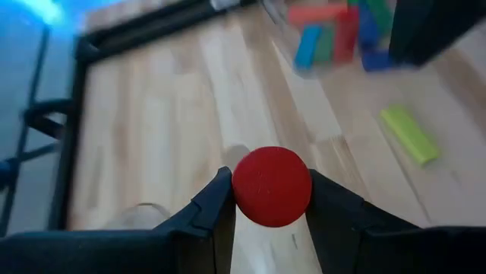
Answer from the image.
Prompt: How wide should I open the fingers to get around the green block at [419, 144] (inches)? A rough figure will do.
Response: 1

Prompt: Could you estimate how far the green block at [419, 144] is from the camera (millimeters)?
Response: 271

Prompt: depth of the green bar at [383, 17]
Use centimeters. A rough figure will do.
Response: 35

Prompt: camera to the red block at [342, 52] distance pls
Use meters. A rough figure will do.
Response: 0.34

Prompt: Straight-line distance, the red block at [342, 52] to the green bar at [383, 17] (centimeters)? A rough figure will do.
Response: 8

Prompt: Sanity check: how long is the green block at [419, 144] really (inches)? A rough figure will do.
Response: 3

